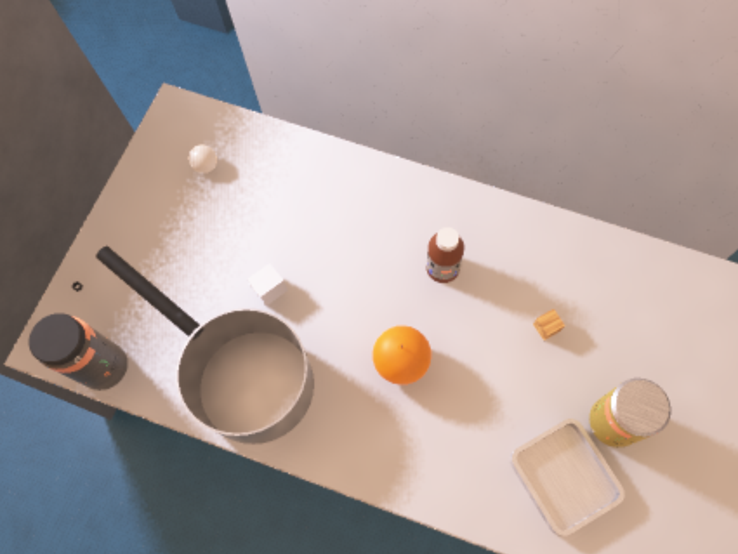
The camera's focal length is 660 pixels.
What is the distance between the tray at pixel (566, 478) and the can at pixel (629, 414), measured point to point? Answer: roughly 13.9 cm
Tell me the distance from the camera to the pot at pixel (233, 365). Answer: roughly 94.9 cm
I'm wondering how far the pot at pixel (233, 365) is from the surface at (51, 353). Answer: roughly 23.7 cm
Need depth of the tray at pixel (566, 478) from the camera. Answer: roughly 86.8 cm
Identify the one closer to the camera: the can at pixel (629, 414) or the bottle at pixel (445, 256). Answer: the can
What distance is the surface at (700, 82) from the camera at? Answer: roughly 102.2 cm
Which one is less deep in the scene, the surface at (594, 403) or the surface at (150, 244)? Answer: the surface at (594, 403)
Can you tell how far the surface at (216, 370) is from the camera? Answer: roughly 94.7 cm
